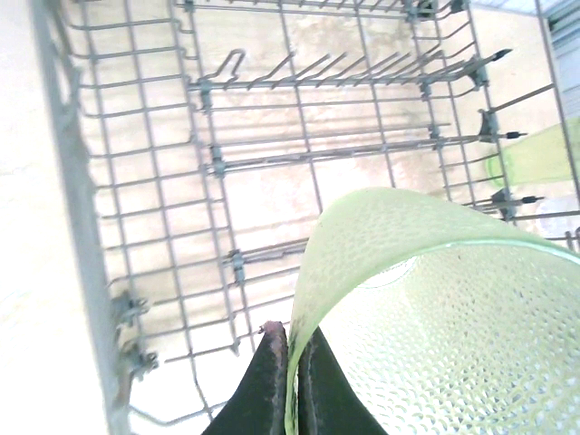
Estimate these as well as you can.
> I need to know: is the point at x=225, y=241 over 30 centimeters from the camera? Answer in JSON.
{"estimate": true}
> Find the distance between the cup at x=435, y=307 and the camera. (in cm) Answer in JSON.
{"estimate_cm": 13.8}
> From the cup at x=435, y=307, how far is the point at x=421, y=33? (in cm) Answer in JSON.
{"estimate_cm": 53.9}
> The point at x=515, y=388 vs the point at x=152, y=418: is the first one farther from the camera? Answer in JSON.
{"estimate": false}
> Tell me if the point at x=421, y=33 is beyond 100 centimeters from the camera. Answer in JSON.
{"estimate": false}
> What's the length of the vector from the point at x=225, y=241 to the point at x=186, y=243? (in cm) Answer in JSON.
{"estimate_cm": 4.3}
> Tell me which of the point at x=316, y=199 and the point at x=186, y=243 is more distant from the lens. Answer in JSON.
{"estimate": "point at x=316, y=199"}
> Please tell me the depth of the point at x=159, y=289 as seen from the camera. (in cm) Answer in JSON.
{"estimate_cm": 36.6}
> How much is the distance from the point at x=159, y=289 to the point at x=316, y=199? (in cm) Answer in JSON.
{"estimate_cm": 21.1}
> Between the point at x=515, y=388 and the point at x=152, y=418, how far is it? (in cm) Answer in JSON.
{"estimate_cm": 34.7}
